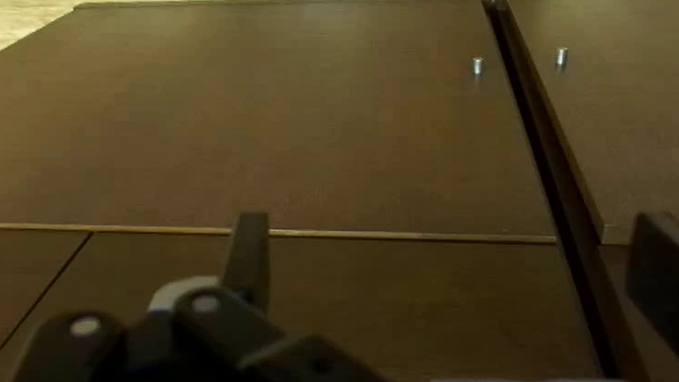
> Of the point at (336,39) and the point at (448,203), which lies nearer to the camera?
point at (448,203)
> Compute the depth of the point at (191,202) in camera coordinates. I need it in centimetres.
54.3
> checking depth order, the point at (452,135) or the point at (532,217) nearer the camera?
point at (532,217)
> Depth estimate for the point at (73,38), please. I need it in centimetres.
99.9
> How long would a straight line from the point at (448,203) to the point at (73,38) be? I need it in centimetres.
72.3
> From this vantage point, how far off is the point at (141,57)? I need it in centimetres.
89.8
> How much is the distance from the point at (452,135) to the point at (336,39)? I need it in centimetres.
34.8
> dist the point at (532,217) to the point at (141,57)? I need it in centimetres.
60.6
